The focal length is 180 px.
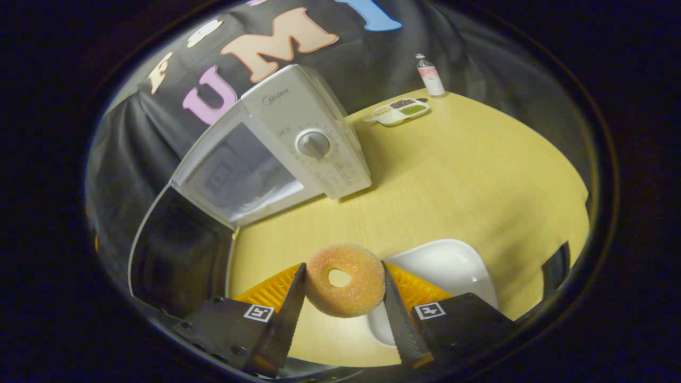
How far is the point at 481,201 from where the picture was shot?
176 mm

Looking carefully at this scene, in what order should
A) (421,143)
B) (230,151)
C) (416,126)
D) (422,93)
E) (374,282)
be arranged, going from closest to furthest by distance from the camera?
(374,282)
(230,151)
(421,143)
(416,126)
(422,93)

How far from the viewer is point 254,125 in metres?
0.202

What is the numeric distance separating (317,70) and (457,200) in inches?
23.45

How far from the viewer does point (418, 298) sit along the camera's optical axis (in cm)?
7.8

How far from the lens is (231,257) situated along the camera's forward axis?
1.154 feet

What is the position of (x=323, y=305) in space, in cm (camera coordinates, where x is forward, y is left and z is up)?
(10.0, 1.3, -9.1)

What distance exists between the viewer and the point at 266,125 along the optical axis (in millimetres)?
179

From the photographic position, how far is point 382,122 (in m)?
0.409

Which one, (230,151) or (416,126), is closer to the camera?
(230,151)

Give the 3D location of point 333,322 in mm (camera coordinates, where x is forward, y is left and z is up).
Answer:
(166, 10, -191)

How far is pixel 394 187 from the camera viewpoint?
0.889 ft

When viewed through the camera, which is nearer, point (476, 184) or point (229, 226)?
point (476, 184)

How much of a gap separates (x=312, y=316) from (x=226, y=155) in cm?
33.5

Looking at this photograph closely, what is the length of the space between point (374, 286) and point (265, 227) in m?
0.339

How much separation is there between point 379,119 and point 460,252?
1.366 ft

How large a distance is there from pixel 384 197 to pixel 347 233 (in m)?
0.089

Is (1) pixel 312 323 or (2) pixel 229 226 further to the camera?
(2) pixel 229 226

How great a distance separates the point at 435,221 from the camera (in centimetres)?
19.9

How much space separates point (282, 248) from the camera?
0.302 m

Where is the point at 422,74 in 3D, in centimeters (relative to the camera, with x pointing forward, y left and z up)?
(36.4, -25.4, 43.3)

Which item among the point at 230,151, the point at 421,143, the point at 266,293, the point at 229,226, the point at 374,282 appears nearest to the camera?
the point at 266,293

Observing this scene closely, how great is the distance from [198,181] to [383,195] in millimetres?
393
